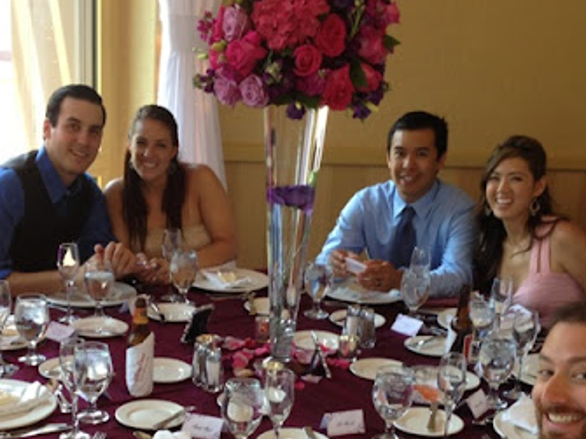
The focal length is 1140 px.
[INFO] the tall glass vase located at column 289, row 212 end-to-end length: 0.56 meters
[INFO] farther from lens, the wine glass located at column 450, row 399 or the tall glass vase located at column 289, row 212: The tall glass vase
